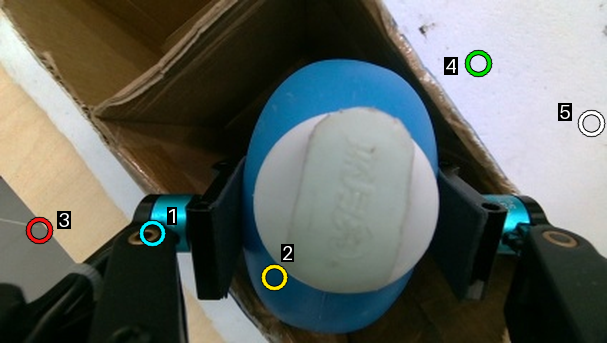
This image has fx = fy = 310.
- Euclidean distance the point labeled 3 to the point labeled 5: 53.5 inches
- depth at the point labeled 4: 10.0 inches
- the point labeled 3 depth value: 39.8 inches
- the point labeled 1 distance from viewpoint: 2.8 inches
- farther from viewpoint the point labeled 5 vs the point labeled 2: The point labeled 5
